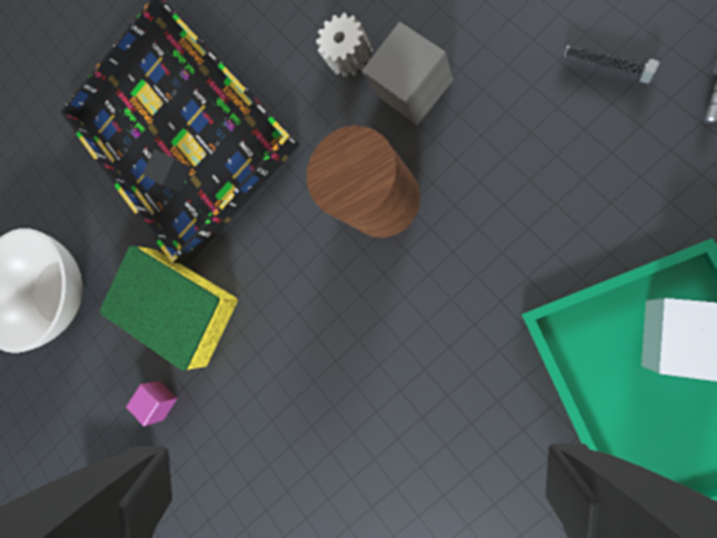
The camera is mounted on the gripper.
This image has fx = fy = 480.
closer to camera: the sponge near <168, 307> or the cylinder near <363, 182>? The cylinder.
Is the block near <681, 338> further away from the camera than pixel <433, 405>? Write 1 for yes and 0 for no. 0
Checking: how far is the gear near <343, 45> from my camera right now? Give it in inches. 13.2 in.
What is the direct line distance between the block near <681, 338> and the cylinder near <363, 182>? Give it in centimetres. 18.1 cm.
